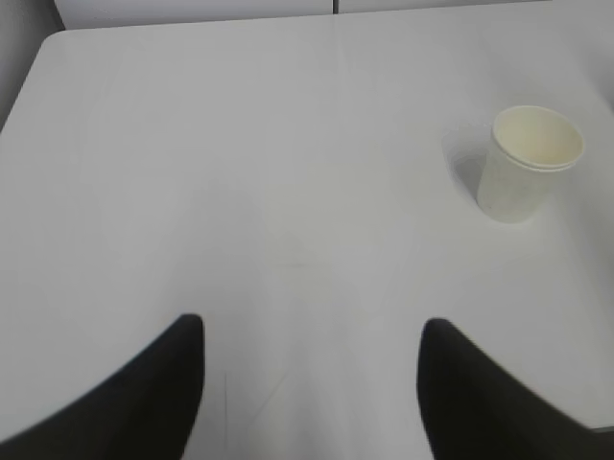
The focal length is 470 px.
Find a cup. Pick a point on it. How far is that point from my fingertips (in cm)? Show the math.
Where the fingertips would meet: at (318, 344), depth ≈ 12.0 cm
Cup: at (535, 144), depth ≈ 39.1 cm
Forward = object depth − fingertip depth = 39.1 − 12.0 = 27.1 cm
Right of the fingertips ≈ 18.4 cm
Down from the fingertips ≈ -9.2 cm
Straight-line distance = √(forward² + right² + down²) = √(27.1² + 18.4² + (-9.2)²) = 34.0 cm
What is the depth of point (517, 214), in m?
0.413
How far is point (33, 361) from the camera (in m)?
0.348
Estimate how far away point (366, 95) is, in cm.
54.5
